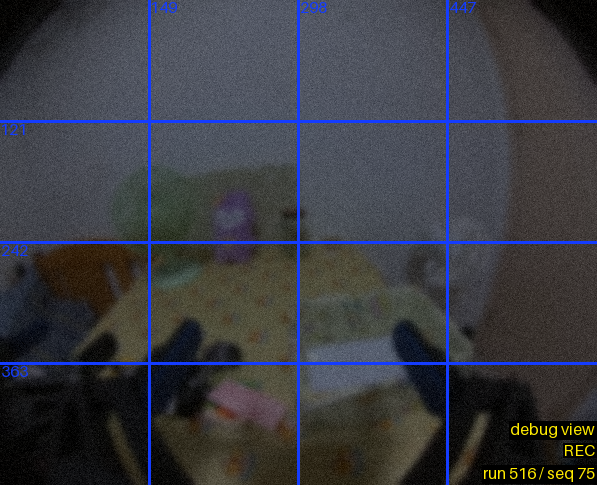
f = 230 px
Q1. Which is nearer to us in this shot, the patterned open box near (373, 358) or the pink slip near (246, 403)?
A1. pink slip

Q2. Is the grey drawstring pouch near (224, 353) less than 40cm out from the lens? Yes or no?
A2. yes

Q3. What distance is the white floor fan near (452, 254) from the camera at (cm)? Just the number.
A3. 64.8

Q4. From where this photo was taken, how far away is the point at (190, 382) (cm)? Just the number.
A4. 23.3

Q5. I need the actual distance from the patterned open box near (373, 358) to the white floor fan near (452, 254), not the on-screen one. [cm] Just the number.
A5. 55.9

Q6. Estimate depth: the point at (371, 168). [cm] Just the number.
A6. 72.4

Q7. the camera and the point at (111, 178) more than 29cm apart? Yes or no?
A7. yes

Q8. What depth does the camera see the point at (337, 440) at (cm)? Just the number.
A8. 19.8

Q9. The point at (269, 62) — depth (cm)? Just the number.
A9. 55.6

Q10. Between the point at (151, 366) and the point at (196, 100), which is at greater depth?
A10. point at (196, 100)

